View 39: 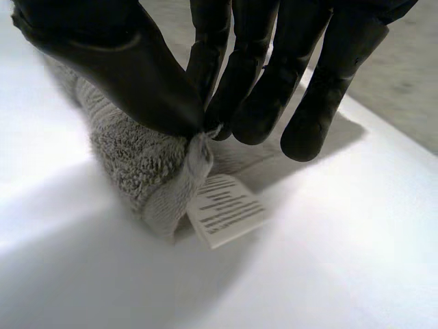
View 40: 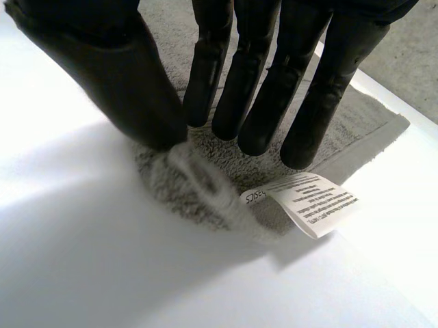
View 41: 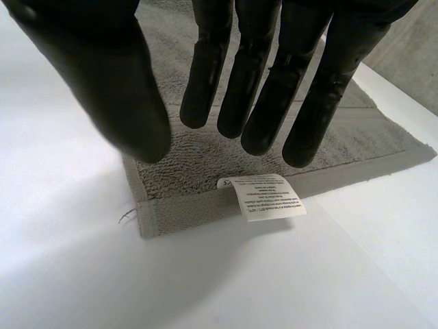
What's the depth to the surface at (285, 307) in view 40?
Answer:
approximately 4.0 inches
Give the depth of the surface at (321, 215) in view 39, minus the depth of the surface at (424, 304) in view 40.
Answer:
2.0 inches
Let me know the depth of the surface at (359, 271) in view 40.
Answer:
approximately 5.1 inches
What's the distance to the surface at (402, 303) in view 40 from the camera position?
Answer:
approximately 5.1 inches
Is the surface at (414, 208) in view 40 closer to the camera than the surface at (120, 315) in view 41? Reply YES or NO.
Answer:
NO
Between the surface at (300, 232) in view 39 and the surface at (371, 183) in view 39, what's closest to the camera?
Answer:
the surface at (300, 232) in view 39
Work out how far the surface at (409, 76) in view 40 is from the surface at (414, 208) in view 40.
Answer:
approximately 18.2 inches
